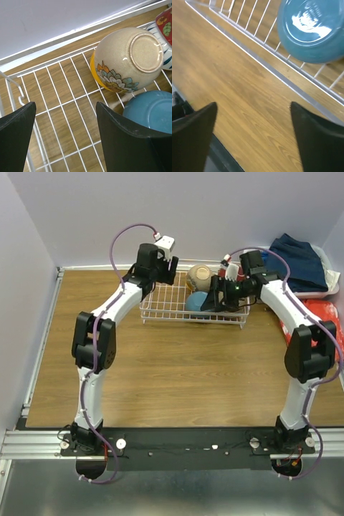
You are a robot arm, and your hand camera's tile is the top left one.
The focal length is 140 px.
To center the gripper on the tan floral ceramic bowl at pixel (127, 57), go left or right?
Right
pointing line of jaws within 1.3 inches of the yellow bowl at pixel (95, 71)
No
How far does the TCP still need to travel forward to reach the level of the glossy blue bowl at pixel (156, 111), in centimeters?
Around 2.7 centimeters
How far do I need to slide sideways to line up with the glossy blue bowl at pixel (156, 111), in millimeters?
Right: 137 millimeters
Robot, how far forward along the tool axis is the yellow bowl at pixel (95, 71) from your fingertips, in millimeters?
Around 105 millimeters
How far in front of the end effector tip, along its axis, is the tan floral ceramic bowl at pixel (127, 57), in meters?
Around 0.078 meters
